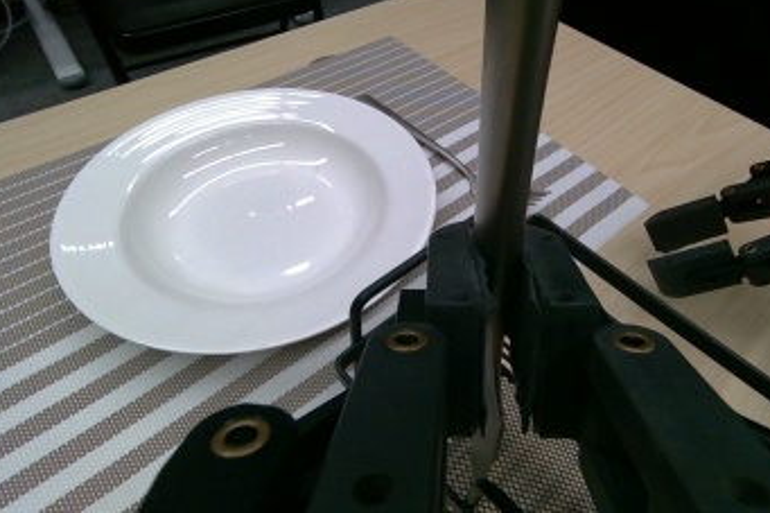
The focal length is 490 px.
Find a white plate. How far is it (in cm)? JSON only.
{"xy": [249, 206], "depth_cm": 31.5}
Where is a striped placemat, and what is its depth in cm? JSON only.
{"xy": [91, 401], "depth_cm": 23.7}
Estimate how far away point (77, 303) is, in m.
0.230
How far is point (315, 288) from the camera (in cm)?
26.9
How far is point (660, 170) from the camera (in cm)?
38.3
